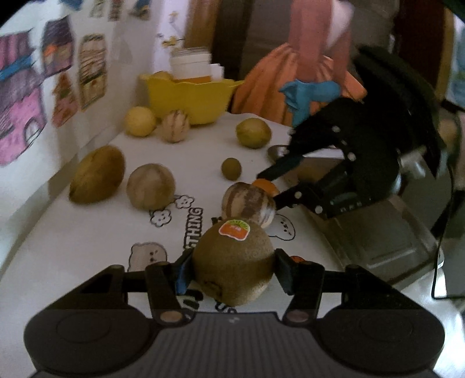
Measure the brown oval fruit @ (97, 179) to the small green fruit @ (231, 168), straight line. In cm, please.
16.1
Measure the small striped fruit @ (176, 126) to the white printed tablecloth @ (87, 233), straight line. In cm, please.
22.3
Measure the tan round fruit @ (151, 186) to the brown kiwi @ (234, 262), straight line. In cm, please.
11.5
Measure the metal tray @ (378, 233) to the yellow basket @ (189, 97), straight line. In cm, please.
37.5
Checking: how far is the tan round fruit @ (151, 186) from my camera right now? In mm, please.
191
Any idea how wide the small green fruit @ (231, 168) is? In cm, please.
2.7
